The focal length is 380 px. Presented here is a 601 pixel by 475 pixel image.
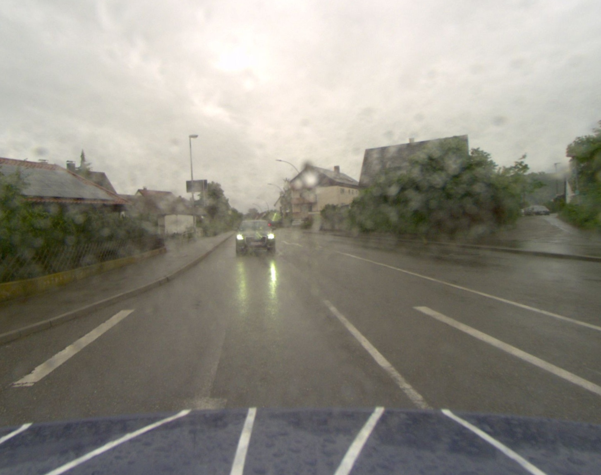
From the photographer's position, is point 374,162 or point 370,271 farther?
point 374,162

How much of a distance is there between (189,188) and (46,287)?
2041cm

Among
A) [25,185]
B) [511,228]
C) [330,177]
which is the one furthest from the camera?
[330,177]

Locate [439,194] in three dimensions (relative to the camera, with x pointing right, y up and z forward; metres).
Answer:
(7.40, 2.42, 21.82)

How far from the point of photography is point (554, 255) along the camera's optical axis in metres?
13.2

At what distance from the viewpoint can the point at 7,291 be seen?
675cm

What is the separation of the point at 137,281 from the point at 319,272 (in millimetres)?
5203

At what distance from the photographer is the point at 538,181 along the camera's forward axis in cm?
4172

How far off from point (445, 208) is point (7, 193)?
20.8m

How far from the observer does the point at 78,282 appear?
894 centimetres

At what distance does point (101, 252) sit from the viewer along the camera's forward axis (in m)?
10.2

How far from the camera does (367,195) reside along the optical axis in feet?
99.7

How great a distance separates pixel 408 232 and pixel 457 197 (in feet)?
13.5

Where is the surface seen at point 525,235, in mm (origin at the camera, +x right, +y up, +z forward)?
(10569, 146, 19756)

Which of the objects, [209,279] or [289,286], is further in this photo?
[209,279]

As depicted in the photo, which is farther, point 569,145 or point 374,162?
point 374,162

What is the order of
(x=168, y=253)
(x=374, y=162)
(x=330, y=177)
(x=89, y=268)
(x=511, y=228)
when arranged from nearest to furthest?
(x=89, y=268) → (x=168, y=253) → (x=511, y=228) → (x=374, y=162) → (x=330, y=177)

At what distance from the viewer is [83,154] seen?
4092cm

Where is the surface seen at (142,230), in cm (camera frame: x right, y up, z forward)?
(-624, 25, 1394)

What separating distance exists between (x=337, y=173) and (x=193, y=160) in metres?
52.8

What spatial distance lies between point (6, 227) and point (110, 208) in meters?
11.8

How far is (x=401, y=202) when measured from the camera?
25.6 meters

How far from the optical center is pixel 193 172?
88.9 feet
